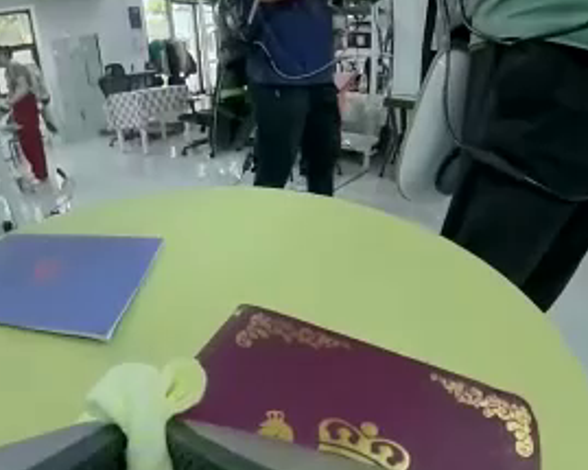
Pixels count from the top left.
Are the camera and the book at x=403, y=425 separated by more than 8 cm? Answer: Yes
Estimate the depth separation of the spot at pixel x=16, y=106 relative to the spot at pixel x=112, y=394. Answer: 225.6 cm
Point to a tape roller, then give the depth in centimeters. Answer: Not in view
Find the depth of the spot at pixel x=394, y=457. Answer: 11.9 cm
